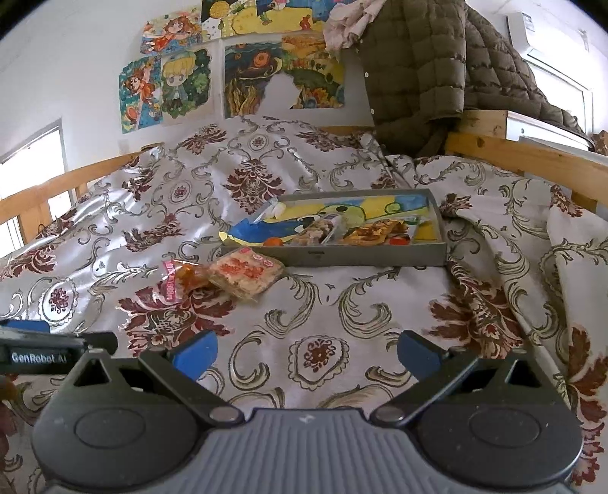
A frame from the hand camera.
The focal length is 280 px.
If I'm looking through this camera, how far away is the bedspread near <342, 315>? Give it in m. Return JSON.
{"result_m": 0.309}
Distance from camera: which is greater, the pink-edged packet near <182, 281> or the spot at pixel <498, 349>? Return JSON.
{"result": "pink-edged packet near <182, 281>"}
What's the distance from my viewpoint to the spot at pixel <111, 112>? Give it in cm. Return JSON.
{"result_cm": 102.7}
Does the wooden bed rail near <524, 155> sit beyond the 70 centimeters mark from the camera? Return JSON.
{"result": false}
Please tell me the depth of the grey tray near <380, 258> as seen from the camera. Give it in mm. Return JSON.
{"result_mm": 379}
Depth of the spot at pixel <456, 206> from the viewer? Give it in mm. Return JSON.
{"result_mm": 408}
